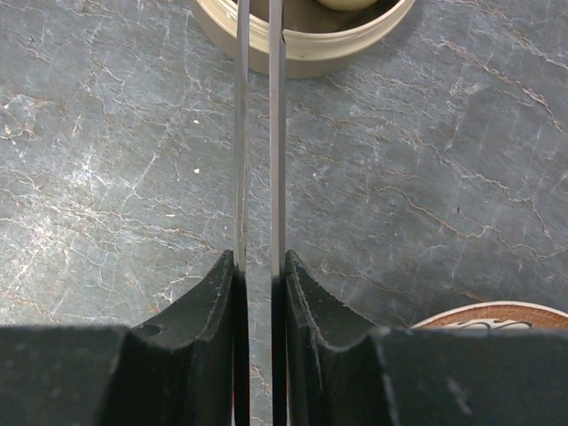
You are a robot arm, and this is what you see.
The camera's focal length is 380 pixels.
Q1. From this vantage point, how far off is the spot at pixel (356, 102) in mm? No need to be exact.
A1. 216 millimetres

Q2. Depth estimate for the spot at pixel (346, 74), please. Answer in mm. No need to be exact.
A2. 214 millimetres

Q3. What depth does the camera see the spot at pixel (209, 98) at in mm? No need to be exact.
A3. 202 millimetres

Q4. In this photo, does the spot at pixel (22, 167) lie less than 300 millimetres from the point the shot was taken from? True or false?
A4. true

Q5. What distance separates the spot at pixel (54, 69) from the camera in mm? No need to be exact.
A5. 189 millimetres

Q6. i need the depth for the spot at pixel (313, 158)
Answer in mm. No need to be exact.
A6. 213 millimetres

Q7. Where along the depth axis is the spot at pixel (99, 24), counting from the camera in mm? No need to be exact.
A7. 192 millimetres

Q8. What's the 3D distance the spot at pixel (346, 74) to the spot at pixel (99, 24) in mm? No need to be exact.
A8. 133 millimetres

